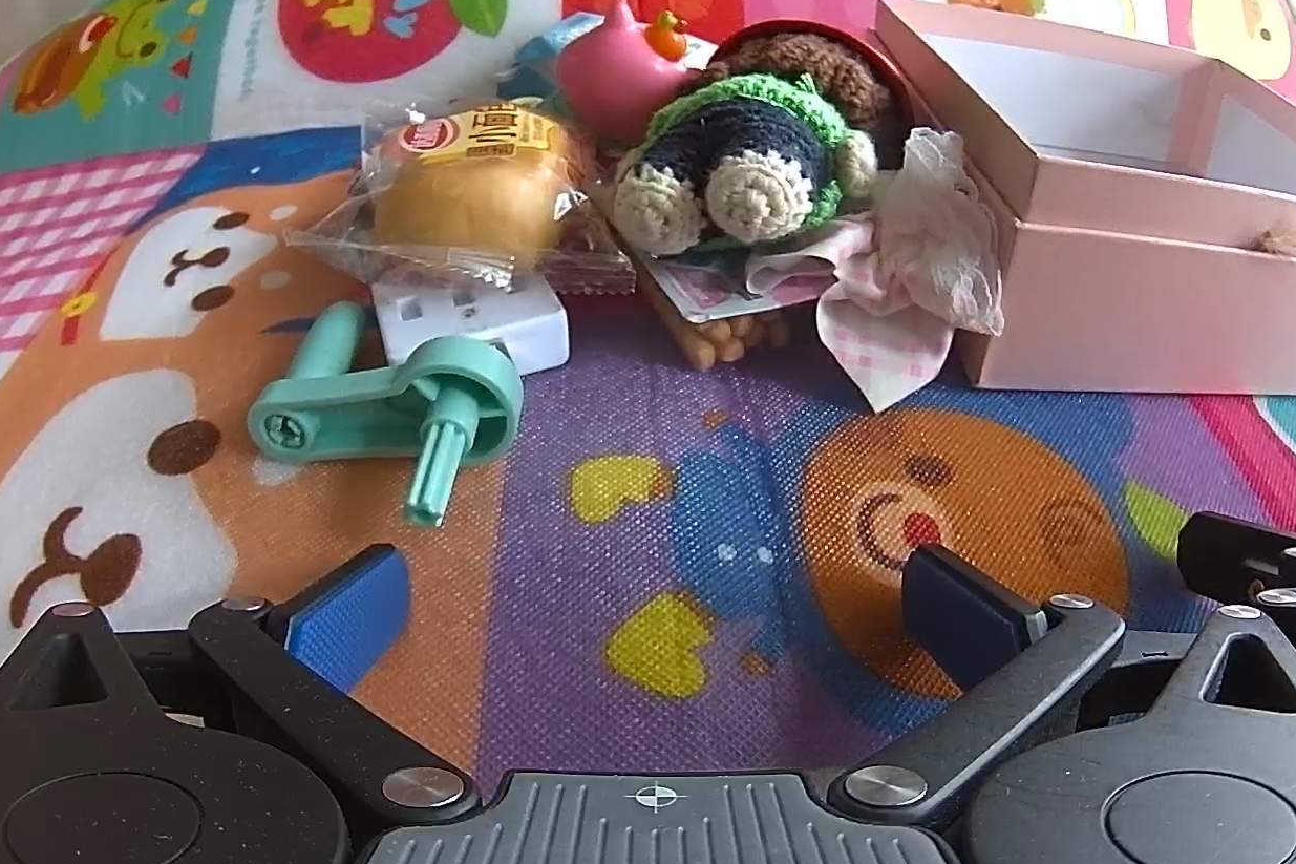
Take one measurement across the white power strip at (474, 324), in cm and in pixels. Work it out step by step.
Physical size ≈ 5.2 cm
Opposite edges: (378, 322), (568, 326)
Apparent size = √((568 − 378)² + (326 − 322)²) = 190 px
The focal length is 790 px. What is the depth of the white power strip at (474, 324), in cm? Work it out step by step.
Depth = focal length × physical size / apparent size = 790 × 5.2 / 190 = 21.6 cm
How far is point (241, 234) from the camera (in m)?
0.28
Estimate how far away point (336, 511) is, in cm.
17.2
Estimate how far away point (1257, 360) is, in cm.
18.4
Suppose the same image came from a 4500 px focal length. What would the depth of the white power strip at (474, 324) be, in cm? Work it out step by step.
Depth = focal length × physical size / apparent size = 4500 × 5.2 / 190 = 123.2 cm
